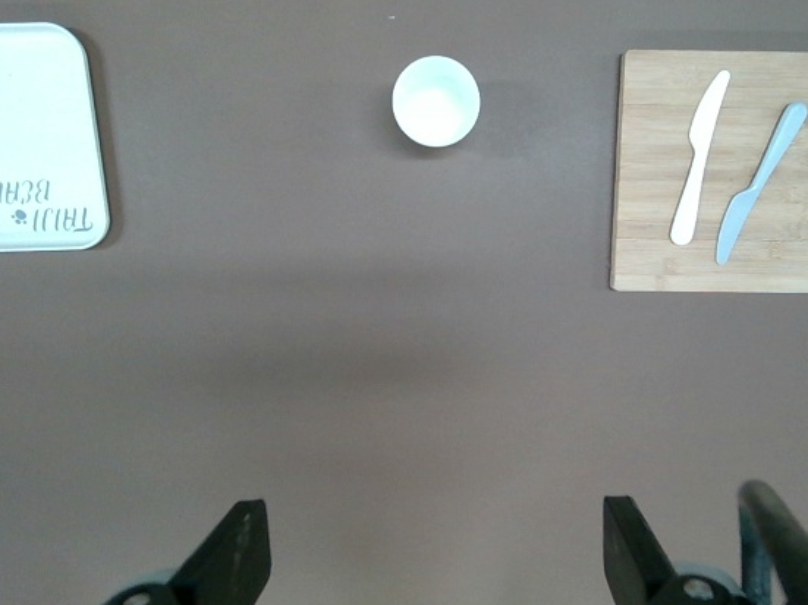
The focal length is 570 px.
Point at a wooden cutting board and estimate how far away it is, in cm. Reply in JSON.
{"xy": [799, 239], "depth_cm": 58.3}
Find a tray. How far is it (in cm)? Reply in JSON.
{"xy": [52, 138], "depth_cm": 57.3}
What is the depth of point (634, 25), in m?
0.56
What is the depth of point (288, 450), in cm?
63.2
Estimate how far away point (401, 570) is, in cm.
65.8
